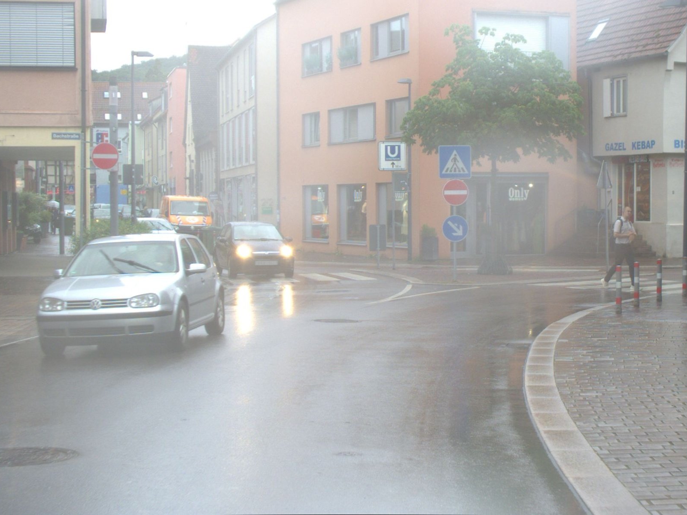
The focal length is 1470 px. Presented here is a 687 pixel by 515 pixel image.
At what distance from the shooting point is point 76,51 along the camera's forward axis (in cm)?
3462

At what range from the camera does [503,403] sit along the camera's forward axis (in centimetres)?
3734

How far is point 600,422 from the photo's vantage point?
37.7ft

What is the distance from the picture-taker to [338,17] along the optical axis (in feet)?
187

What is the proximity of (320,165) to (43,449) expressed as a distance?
4942cm

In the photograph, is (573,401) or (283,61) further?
(283,61)

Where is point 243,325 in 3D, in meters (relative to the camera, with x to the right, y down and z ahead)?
(-1.48, 1.01, 21.84)

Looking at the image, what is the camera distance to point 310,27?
6011 centimetres

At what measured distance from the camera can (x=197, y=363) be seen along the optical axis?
53.1 ft

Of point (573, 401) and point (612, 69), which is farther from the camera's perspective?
point (612, 69)

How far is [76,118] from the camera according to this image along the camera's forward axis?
1360 inches

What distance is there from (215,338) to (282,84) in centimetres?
4807

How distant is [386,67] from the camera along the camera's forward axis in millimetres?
52743

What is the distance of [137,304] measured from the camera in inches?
681

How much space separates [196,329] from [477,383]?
54.1 feet

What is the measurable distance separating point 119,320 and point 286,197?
1958 inches

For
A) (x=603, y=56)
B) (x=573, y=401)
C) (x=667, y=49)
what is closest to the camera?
(x=573, y=401)

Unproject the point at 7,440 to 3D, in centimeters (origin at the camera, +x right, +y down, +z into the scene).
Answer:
(-241, 131, 1058)

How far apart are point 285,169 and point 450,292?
113ft

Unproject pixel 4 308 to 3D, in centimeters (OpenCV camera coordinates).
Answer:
(-642, 97, 2789)

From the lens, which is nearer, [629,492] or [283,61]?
[629,492]

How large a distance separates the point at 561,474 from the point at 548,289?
23.8 m

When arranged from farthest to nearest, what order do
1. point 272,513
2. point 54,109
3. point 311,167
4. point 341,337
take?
point 311,167, point 54,109, point 341,337, point 272,513
